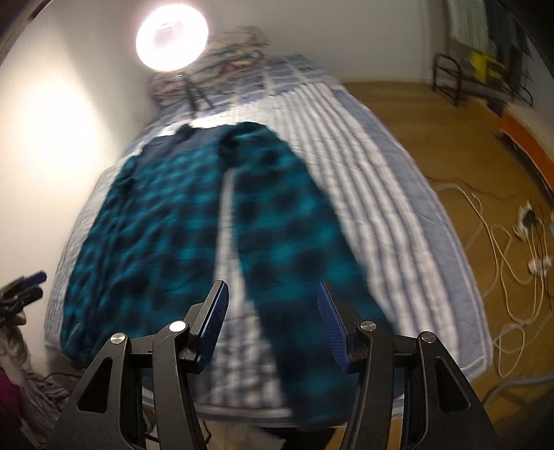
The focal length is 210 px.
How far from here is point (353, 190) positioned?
0.297m

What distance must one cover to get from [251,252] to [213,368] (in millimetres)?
156

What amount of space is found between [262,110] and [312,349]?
1.935 ft

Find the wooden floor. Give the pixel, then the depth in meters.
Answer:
(433,114), 0.895 meters

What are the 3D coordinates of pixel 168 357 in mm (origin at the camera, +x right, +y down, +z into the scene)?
(-34, 42, 55)

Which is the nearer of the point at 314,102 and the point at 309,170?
the point at 309,170

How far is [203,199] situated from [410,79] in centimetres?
209.6

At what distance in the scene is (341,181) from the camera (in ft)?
1.024

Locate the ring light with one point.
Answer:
(172, 37)

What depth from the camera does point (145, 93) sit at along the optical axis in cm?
95.1

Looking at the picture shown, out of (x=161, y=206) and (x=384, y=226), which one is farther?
(x=161, y=206)

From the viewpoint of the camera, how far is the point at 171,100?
102.2 centimetres

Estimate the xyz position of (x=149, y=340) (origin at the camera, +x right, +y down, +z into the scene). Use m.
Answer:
(-0.048, 0.043, 0.065)

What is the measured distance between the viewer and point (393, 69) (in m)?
1.213

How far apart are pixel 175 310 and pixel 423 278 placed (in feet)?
1.038

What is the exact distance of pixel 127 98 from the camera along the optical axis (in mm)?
803

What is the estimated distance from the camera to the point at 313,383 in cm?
17.0

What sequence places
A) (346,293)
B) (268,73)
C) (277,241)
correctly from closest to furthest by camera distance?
(346,293) → (277,241) → (268,73)

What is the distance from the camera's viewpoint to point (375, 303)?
203mm
